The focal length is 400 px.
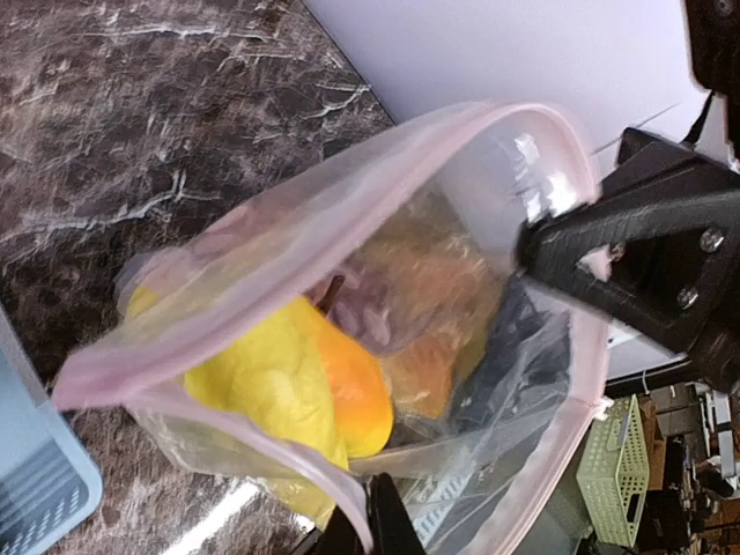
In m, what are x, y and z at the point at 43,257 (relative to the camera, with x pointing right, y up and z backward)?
(-0.258, 0.017, -0.251)

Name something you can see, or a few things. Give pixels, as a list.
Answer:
- zipper (335, 252)

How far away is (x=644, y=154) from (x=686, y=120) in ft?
1.63

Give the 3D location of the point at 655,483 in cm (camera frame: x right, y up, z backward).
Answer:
(236.7, -164.7, -226.7)

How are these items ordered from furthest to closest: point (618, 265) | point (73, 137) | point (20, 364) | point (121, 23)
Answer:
point (121, 23), point (73, 137), point (20, 364), point (618, 265)

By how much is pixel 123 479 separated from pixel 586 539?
31.44 inches

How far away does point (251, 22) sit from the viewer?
1.624 feet

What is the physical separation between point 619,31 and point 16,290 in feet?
2.46

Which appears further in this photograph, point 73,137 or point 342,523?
point 73,137

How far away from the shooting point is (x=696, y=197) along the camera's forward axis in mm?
84

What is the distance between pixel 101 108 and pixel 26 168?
0.10 meters

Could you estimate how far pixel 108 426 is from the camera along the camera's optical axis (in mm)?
246

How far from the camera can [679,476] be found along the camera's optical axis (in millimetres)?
2244

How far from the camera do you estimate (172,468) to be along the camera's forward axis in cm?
26.4

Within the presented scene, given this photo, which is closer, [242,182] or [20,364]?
[20,364]

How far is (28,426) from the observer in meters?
0.20

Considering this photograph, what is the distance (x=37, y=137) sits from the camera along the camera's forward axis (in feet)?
0.88

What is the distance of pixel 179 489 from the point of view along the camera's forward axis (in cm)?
26.1
